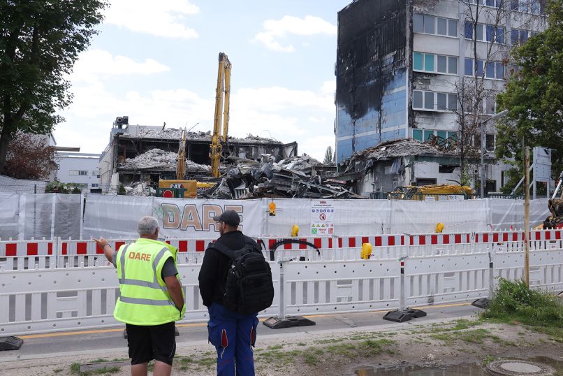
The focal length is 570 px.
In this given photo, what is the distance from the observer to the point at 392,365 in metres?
6.55

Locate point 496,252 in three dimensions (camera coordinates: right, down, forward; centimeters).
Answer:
(382, 115, 995)

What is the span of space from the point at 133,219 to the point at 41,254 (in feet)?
26.7

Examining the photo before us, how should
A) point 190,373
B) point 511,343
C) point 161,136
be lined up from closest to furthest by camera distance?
point 190,373 < point 511,343 < point 161,136

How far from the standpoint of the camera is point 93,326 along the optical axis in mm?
7978

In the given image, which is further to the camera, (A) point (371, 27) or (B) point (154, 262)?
(A) point (371, 27)

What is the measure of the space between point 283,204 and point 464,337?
418 inches

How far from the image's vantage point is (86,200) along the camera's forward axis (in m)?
20.5

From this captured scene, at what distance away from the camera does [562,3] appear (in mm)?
29211

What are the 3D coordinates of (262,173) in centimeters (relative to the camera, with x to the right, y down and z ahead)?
(-95, -75, 2964)

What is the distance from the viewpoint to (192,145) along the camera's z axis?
62239 mm

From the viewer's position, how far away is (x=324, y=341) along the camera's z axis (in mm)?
7445

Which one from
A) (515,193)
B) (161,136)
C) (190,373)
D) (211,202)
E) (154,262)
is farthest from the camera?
(161,136)

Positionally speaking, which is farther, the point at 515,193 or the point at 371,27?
the point at 371,27

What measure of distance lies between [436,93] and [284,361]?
39704mm

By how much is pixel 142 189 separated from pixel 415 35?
23061mm

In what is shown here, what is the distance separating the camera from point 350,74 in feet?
169

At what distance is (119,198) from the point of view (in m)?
19.9

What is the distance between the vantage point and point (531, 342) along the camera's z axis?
24.2ft

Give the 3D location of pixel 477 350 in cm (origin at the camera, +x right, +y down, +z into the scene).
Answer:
(246, 204, 708)

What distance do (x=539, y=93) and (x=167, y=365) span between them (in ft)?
95.3

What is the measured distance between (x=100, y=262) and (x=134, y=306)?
5482mm

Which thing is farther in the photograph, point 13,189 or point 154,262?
point 13,189
